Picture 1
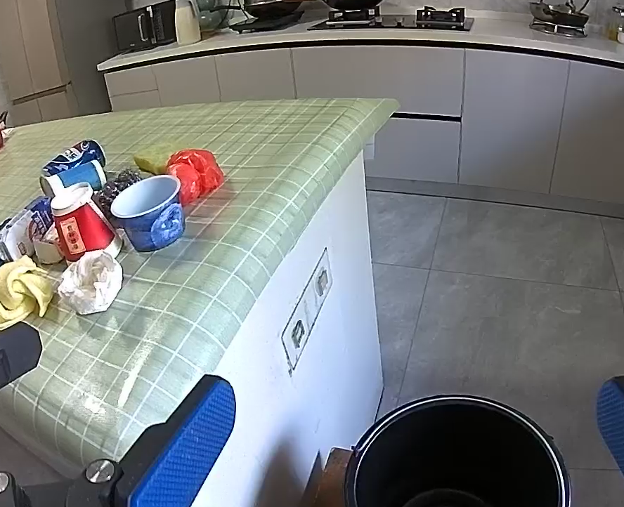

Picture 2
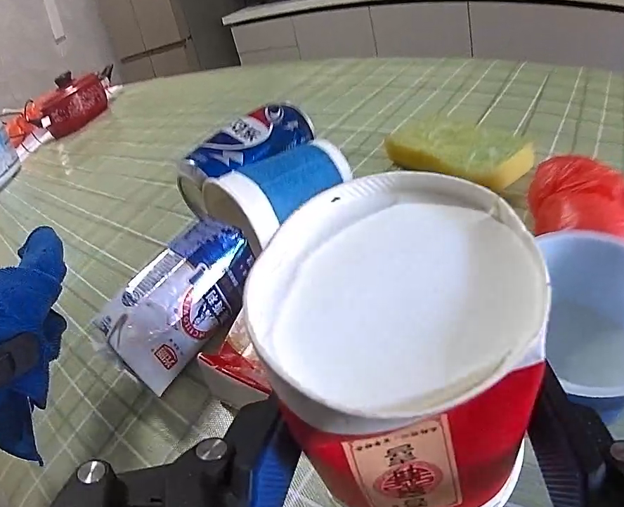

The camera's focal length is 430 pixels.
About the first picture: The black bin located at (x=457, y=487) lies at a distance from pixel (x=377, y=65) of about 1.60 m.
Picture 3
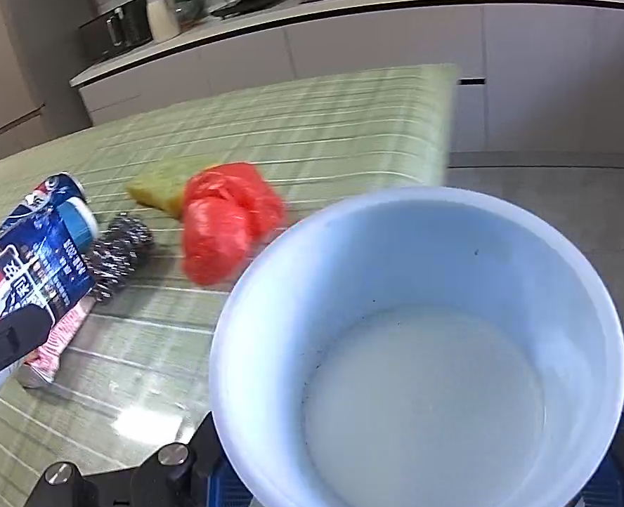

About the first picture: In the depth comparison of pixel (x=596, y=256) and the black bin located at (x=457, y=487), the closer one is the black bin located at (x=457, y=487).
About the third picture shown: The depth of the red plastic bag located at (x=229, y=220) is 0.29 m.
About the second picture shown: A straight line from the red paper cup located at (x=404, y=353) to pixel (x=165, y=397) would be 0.20 m long.
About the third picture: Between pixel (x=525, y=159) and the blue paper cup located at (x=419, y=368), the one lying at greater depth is pixel (x=525, y=159).
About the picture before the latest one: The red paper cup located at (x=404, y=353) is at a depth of 0.07 m.
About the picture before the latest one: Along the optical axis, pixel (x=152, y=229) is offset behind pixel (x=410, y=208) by 0.28 m.
